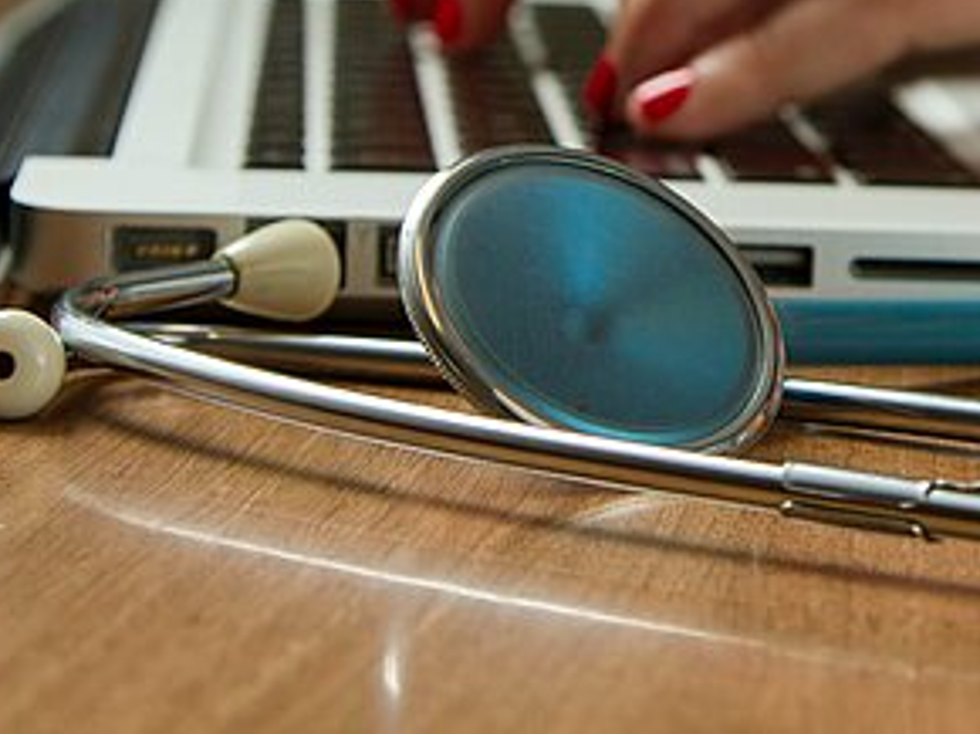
Depth to the stethoscope chest piece at (589, 302), please.
1. 21.1 inches 2. 5.1 inches 3. 10.3 inches
Answer: 1. 21.1 inches
What's the 3D distance the stethoscope chest piece at (589, 302) to the stethoscope metal stem at (883, 417)?
1. 0.8 inches 2. 1.5 inches
Answer: 2. 1.5 inches
Find the depth of the stethoscope metal stem at (883, 417).
1. 88.2 inches 2. 21.5 inches 3. 43.5 inches
Answer: 2. 21.5 inches
Length of the stethoscope chest piece at (589, 302)?
1. 1.8 inches 2. 0.4 inches 3. 3.7 inches 4. 0.9 inches
Answer: 1. 1.8 inches
